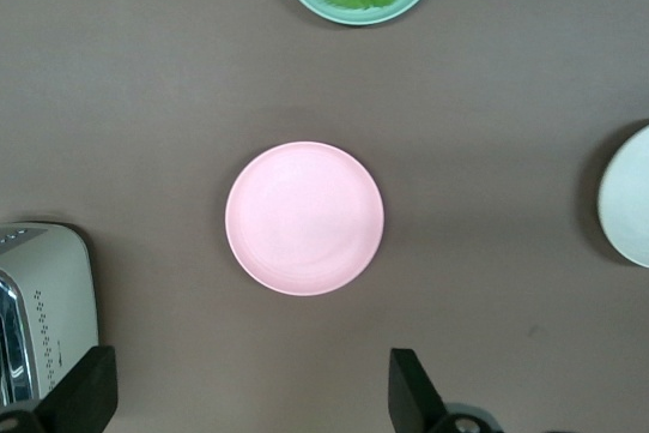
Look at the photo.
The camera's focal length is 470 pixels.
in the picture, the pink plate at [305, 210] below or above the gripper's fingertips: above
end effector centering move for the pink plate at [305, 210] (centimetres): right: 4.1 / up: 1.0
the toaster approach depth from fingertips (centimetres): 29.3
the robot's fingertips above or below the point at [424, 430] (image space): above
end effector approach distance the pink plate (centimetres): 44.6
